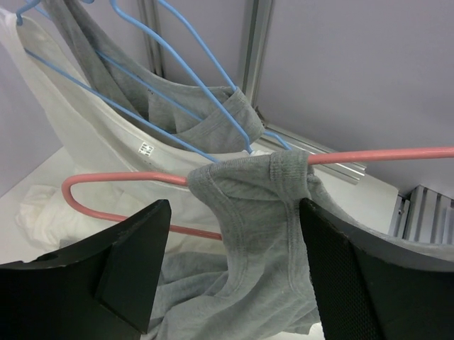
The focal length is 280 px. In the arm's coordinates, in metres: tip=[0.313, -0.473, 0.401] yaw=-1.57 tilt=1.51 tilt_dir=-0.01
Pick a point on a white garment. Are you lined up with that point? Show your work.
White garment: at (103, 143)
Where the gripper would land if it went straight down: (232, 206)
Gap right in the image ~ -0.157 m
Gap up in the image ~ 0.162 m
Image right, in the arm's axes = (cos(yaw), sin(yaw)) = (cos(-1.57), sin(-1.57)) = (0.001, -1.000)
Image up, in the arm's axes = (-sin(yaw), cos(yaw)) = (1.000, 0.001)
Move = gap right * image right + gap up * image up = -0.157 * (0.001, -1.000) + 0.162 * (1.000, 0.001) = (0.162, 0.157) m
New position = tip + move = (0.313, -0.473) + (0.162, 0.157) = (0.475, -0.316) m
Length of the move = sqrt(0.162**2 + 0.157**2) = 0.226 m
Lined up (within 0.02 m)? 0.226 >= 0.02, so no
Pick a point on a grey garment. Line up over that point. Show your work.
Grey garment: at (213, 134)
Where the gripper would land if it went straight down: (232, 206)
Gap right in the image ~ -0.015 m
Gap up in the image ~ 0.134 m
Image right, in the arm's axes = (cos(yaw), sin(yaw)) = (cos(-1.57), sin(-1.57)) = (0.001, -1.000)
Image up, in the arm's axes = (-sin(yaw), cos(yaw)) = (1.000, 0.001)
Move = gap right * image right + gap up * image up = -0.015 * (0.001, -1.000) + 0.134 * (1.000, 0.001) = (0.134, 0.015) m
New position = tip + move = (0.313, -0.473) + (0.134, 0.015) = (0.447, -0.458) m
Length of the move = sqrt(0.134**2 + 0.015**2) = 0.135 m
Lined up already (within 0.02 m)? 0.135 >= 0.02, so no
